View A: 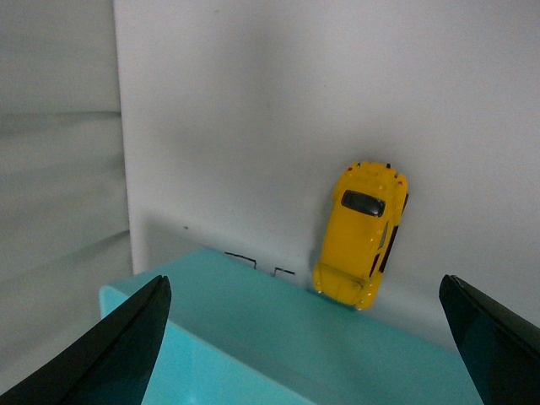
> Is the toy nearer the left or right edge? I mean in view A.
right
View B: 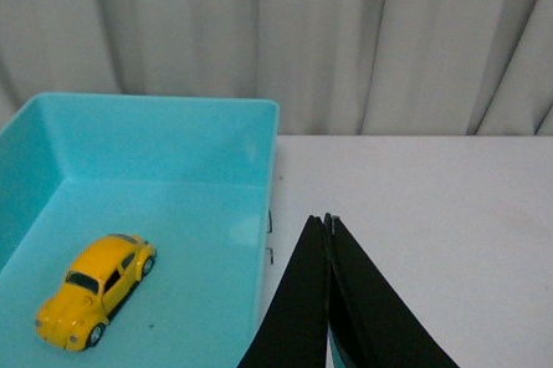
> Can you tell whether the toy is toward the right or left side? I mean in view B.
left
